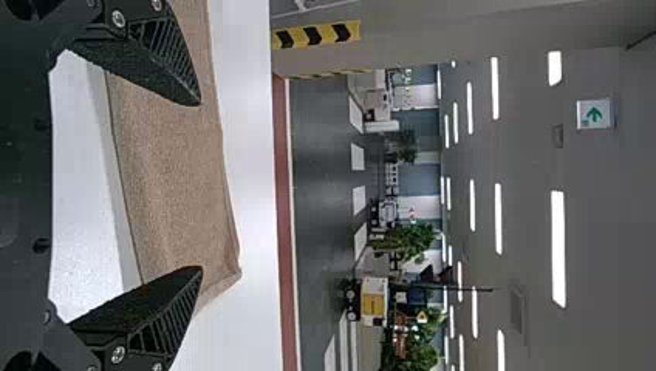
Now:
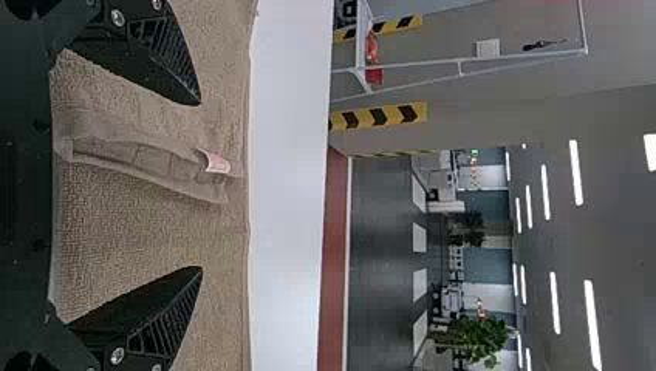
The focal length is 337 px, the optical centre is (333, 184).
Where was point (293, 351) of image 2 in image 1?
[259, 225]
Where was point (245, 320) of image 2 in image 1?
[226, 196]
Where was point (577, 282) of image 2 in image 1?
[490, 186]
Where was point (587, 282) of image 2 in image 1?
[497, 185]
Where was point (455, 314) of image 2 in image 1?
[391, 223]
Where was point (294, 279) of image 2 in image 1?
[255, 173]
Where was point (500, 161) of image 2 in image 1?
[432, 80]
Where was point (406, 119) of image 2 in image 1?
[340, 39]
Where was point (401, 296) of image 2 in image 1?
[343, 211]
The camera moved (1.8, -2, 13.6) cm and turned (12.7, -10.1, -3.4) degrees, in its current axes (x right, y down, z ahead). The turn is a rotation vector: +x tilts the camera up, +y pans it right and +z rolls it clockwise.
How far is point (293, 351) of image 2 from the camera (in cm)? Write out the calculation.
Same point in image 1: (259, 225)
Lens distortion: small
Without the rotation = (259, 225) rotated by (-12.7, 10.1, 3.4) degrees = (313, 299)
Shift in y = 299 − 351 = -52 px
Pixels from centre = 299 − 184 = 115 px
Depth = (focal length × move down − pixels from centre × move ahead) ÷ shift = (337 × (-2) − 115 × 13.6) ÷ (-52) = (-674 − 1564) ÷ (-52) = -2238 ÷ (-52) = 43.0 cm
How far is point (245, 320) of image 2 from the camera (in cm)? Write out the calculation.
Same point in image 1: (226, 196)
Lens distortion: small
Without the rotation = (226, 196) rotated by (-12.7, 10.1, 3.4) degrees = (284, 266)
Shift in y = 266 − 320 = -54 px
Pixels from centre = 266 − 184 = 82 px
Depth = (focal length × move down − pixels from centre × move ahead) ÷ shift = (337 × (-2) − 82 × 13.6) ÷ (-54) = (-674 − 1115.2) ÷ (-54) = -1789.2 ÷ (-54) = 33.1 cm
